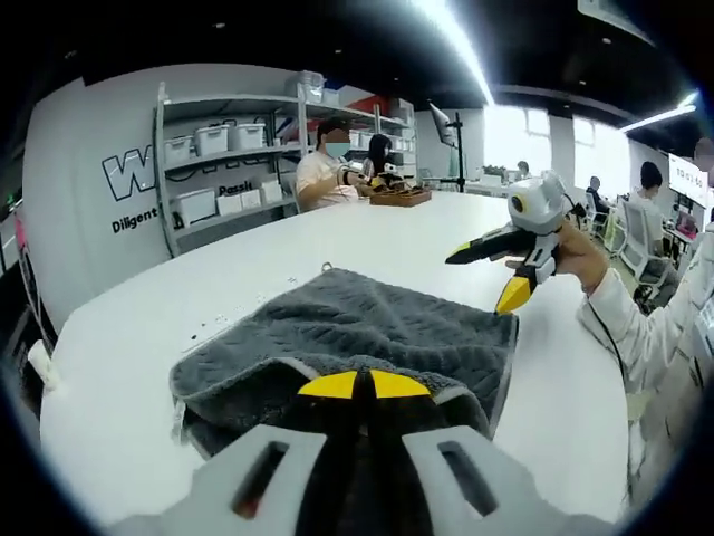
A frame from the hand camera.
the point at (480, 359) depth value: 7.6 in
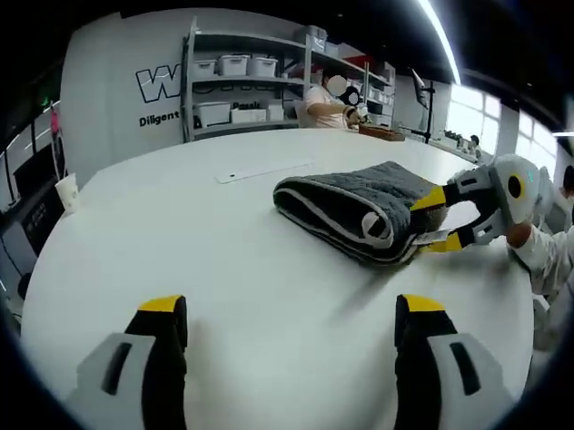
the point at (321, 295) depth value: 5.9 in
